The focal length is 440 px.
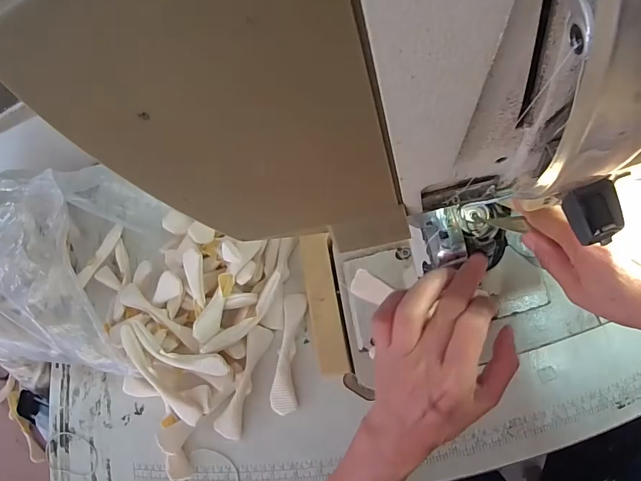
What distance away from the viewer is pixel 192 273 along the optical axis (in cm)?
46.5

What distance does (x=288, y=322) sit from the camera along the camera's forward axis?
1.525 feet

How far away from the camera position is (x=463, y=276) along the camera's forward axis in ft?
0.860

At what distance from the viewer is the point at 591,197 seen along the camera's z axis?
13.4 centimetres

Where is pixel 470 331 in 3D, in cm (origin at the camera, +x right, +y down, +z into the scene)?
(8.1, 5.3, 23.4)

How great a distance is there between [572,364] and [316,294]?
275mm

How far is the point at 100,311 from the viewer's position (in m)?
0.543

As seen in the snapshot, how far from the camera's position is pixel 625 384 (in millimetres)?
342

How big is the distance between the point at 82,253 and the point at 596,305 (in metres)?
0.625

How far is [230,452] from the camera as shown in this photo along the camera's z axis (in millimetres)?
417

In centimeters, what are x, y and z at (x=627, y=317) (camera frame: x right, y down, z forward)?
(15.7, 4.8, 19.0)

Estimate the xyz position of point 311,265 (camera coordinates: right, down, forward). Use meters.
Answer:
(-0.010, 0.028, 0.489)

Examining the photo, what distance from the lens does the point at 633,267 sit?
0.181m

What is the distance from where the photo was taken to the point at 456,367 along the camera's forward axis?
23.5 centimetres
